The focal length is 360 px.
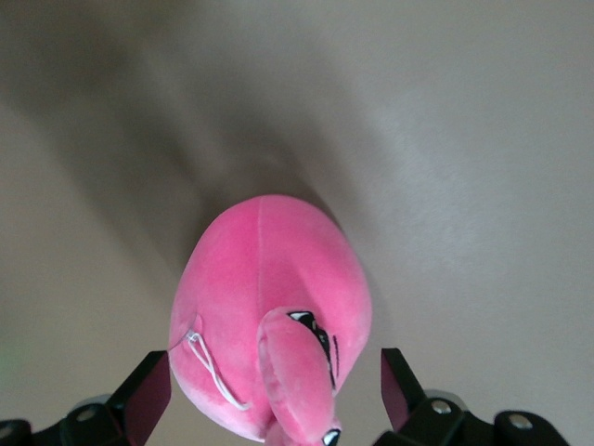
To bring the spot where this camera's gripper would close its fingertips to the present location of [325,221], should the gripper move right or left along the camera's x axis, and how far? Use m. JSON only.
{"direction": "right", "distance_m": 0.029}

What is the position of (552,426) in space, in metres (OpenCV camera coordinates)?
(0.067, 0.053, 0.094)

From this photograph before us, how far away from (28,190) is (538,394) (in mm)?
524

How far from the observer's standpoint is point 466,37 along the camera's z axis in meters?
0.271

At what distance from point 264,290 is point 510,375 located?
26.3cm

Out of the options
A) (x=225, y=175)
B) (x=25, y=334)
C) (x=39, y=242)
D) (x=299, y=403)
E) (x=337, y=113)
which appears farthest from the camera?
(x=25, y=334)

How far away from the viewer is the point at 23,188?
35.9 cm

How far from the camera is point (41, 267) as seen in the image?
37.6cm

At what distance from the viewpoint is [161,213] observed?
342mm

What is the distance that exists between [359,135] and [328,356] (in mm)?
187

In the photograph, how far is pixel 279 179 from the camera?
316 millimetres

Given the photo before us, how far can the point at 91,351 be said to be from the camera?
1.277 feet

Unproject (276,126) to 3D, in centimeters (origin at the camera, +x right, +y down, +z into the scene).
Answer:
(-2.0, -8.4, 30.8)

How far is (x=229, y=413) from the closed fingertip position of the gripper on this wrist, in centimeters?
6.7

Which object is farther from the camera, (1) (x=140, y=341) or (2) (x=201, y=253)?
(1) (x=140, y=341)

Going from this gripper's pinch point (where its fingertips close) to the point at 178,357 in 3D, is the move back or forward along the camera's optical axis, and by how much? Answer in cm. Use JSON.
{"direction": "forward", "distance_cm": 4.6}

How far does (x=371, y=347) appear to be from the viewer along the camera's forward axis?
0.336 meters

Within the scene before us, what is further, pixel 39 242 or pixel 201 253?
pixel 39 242

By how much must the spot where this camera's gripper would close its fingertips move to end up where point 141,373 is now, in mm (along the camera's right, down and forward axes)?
(-46, -6, -35)

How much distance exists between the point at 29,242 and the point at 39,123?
0.124m

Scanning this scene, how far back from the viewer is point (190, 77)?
0.310m

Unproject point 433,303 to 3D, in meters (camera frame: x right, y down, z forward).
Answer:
(0.119, 0.070, 0.318)

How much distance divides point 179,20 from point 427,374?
15.12 inches

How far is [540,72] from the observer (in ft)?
0.877

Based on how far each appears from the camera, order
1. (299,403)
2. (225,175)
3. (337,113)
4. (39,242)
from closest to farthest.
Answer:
(299,403) < (337,113) < (225,175) < (39,242)

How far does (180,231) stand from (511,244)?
29.4 centimetres
